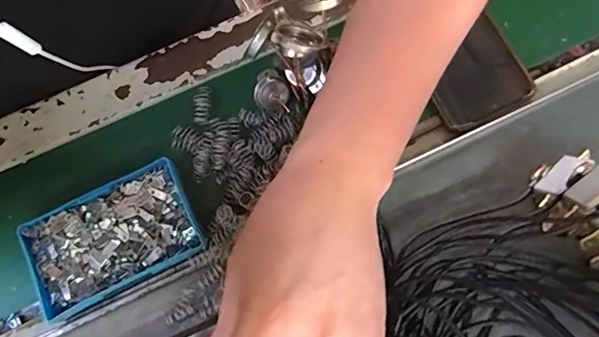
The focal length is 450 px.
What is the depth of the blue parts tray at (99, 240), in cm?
32.0
